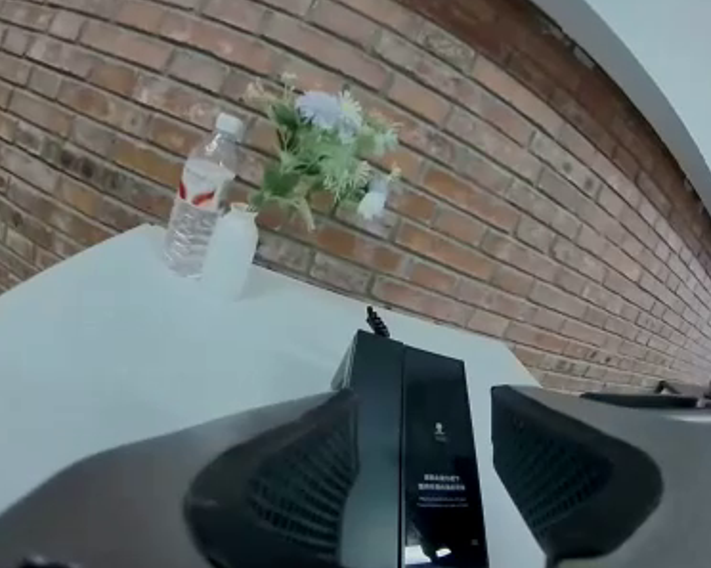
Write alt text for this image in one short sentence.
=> A robot gripper reaches around a black device on a white table, with flowers and a bottle by a brick wall.
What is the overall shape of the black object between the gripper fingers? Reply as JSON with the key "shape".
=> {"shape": "rectangular box"}
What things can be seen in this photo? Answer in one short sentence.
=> A plastic water bottle, a white vase of flowers, a black box-like device and two gripper fingers are in view, with a white table and a brick wall.
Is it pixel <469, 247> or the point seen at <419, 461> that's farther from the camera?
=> pixel <469, 247>
